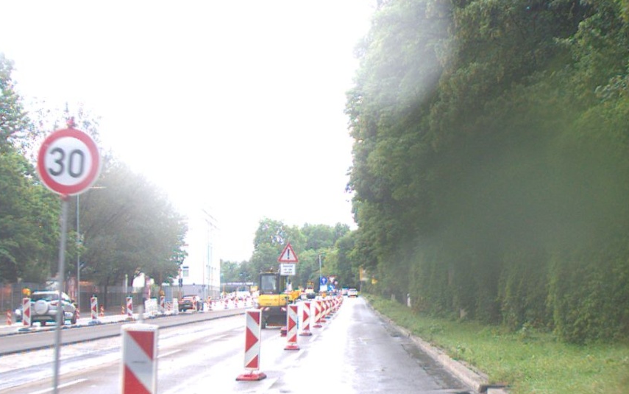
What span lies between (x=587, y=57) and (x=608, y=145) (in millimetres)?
5046

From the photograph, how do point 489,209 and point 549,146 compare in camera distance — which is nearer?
point 549,146

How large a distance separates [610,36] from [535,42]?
678 centimetres

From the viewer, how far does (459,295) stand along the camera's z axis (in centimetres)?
5455

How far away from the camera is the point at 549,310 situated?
3226cm

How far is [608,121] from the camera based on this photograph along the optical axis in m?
26.0

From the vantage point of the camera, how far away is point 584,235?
85.2 feet

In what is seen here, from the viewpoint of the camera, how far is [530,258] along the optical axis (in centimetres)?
3303

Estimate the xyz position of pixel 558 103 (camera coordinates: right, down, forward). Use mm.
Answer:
(6788, -2490, 32906)

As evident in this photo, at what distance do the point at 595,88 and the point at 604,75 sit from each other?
47cm

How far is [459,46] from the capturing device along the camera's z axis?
37322mm

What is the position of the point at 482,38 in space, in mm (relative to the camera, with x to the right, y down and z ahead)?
(5103, -4561, 36133)

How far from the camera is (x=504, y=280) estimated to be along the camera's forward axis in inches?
1486

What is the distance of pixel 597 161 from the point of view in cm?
2595

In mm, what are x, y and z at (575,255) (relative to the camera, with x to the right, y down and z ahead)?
(5849, 1241, 26266)

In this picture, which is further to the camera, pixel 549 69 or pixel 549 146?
pixel 549 69

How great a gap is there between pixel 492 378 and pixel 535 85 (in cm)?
1615

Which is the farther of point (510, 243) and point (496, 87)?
point (496, 87)

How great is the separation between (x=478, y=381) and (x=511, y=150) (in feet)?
39.7

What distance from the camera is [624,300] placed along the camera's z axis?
25337 mm

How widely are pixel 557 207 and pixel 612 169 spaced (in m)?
1.68
